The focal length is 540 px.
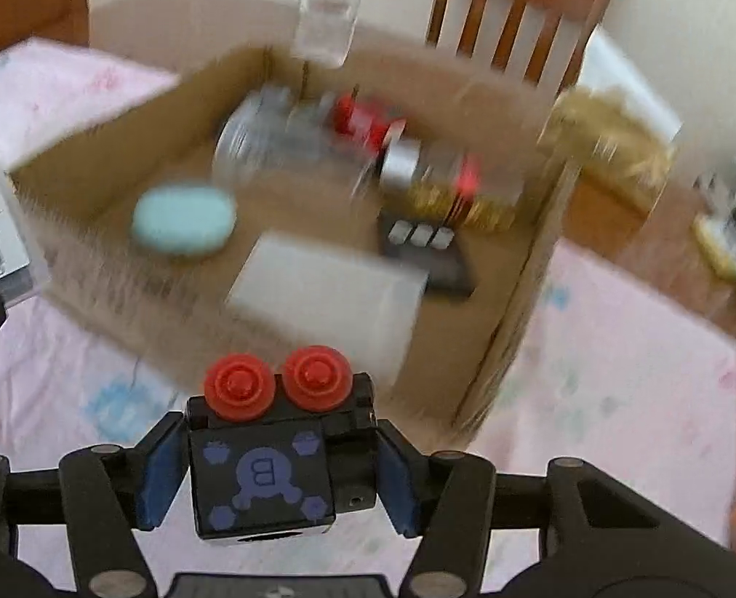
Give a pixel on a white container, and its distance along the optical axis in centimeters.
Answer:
[327, 288], 23.9 centimeters

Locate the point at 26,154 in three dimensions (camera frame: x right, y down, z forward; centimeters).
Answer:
(-25.5, -11.2, 34.1)

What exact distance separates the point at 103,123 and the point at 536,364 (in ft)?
0.94

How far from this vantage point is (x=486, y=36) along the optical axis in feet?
3.65

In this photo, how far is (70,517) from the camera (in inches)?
2.54

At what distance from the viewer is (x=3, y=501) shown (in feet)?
0.21

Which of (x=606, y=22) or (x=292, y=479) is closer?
(x=292, y=479)

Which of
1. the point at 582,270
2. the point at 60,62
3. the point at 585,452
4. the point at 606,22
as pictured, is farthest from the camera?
the point at 606,22

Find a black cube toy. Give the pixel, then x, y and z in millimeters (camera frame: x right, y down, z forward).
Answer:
(265, 477), at (-22, 40, 116)

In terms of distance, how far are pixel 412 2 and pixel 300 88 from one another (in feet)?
3.19

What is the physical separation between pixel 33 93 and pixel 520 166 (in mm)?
420

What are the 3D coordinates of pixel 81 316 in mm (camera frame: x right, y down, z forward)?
(-146, 9, 251)

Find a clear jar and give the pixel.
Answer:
[258,142]

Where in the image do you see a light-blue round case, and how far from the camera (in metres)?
[185,219], 0.280 metres

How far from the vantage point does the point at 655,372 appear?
1.076 ft

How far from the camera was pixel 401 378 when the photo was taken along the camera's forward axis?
0.880ft

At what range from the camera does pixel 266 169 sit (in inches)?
12.21

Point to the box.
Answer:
[531, 270]

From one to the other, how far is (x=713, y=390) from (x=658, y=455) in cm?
9.1

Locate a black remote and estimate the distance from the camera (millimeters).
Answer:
[425, 248], 317 millimeters

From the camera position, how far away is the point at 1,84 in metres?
0.41

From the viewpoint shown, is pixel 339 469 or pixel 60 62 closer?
pixel 339 469

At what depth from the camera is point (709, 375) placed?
0.34 metres
